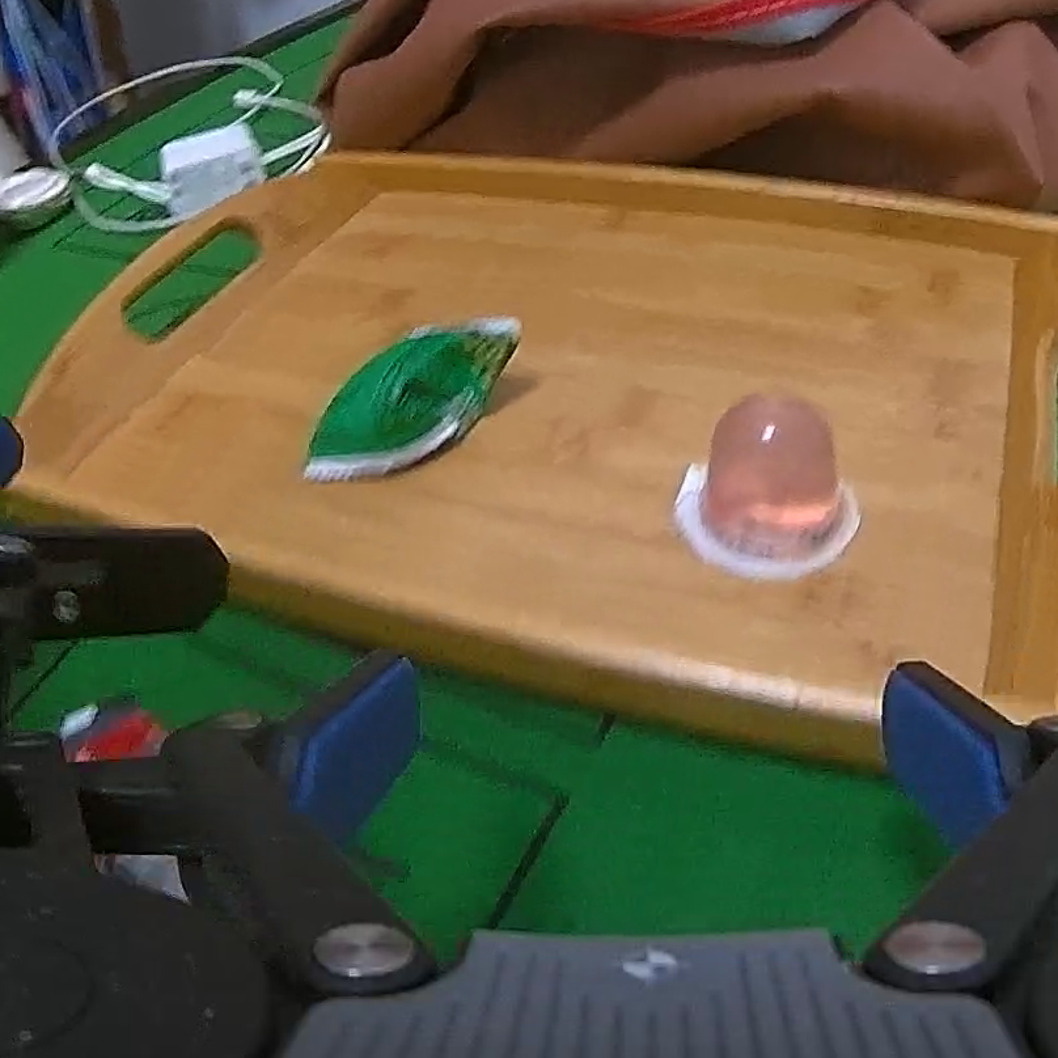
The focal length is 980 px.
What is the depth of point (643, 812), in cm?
20.9
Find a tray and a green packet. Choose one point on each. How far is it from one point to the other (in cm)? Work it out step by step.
Tray: pixel (530, 559), depth ≈ 26.1 cm
Green packet: pixel (420, 394), depth ≈ 28.7 cm
Offset in the image plane ≈ 5.8 cm
Depth offset = 28.7 - 26.1 = 2.6 cm
Total distance = √(offset in the image plane² + depth offset²) = √(5.8² + 2.6²) = 6.4 cm
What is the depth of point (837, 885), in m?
0.19
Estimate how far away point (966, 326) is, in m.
0.34
